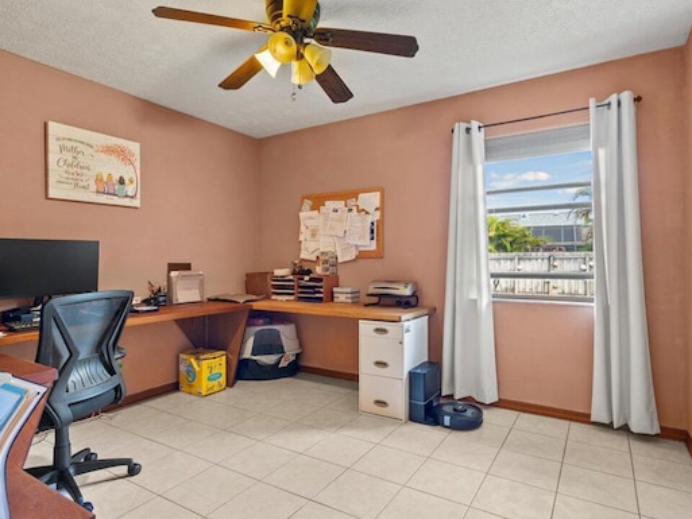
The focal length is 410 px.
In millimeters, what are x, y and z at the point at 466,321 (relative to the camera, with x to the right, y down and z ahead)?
(943, 486, 3183)

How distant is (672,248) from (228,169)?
3.80m

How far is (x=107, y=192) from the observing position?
326 centimetres

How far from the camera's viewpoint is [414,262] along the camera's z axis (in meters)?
3.55

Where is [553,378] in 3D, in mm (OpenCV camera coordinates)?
(1519, 867, 2938)

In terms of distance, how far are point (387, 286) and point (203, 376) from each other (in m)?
1.73

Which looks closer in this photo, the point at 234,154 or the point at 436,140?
the point at 436,140

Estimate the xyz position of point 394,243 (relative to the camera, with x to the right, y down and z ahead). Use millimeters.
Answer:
(439, -144, 3670)

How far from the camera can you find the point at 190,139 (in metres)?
3.89

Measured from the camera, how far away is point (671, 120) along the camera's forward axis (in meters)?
2.56

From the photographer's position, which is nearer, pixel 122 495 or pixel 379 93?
pixel 122 495

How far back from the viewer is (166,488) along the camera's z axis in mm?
2122

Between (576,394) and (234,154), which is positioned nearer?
(576,394)

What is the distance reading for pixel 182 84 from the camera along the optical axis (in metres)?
3.21

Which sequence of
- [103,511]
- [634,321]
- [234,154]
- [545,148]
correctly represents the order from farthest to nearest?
[234,154], [545,148], [634,321], [103,511]

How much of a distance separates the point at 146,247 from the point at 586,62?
3.62 meters

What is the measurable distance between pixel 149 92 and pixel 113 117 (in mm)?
337

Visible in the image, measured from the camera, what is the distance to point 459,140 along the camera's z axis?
126 inches

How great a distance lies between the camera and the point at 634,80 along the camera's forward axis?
268cm

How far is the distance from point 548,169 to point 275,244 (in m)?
2.73

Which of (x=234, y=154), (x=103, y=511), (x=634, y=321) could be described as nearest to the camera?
(x=103, y=511)

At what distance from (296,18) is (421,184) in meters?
1.82

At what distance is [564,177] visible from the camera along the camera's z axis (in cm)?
300
